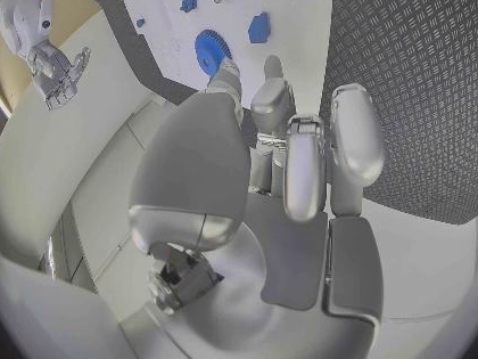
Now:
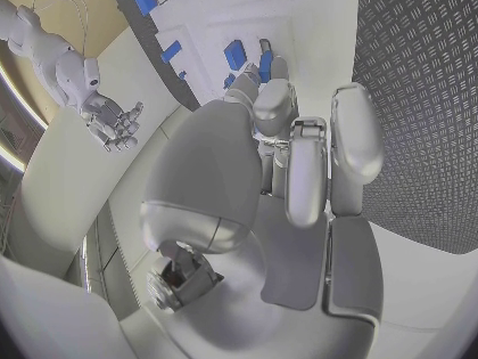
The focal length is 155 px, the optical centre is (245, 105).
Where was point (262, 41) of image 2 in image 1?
out of view
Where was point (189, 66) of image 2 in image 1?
[148, 9]
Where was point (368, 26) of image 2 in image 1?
out of view
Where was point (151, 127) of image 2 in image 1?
[117, 121]
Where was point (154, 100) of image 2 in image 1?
[120, 93]
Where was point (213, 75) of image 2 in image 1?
[172, 11]
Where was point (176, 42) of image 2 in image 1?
out of view
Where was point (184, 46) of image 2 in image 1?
out of view
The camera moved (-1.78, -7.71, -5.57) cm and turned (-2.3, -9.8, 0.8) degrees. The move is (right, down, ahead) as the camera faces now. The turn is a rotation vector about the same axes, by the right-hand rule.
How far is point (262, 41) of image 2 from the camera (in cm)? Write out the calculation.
In image 1: out of view, so can't triangulate
Estimated depth ~ 13.9 cm
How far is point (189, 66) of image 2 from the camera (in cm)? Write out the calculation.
In image 1: (148, 9)
Lens distortion: too large to triangulate
Estimated depth ~ 28.9 cm
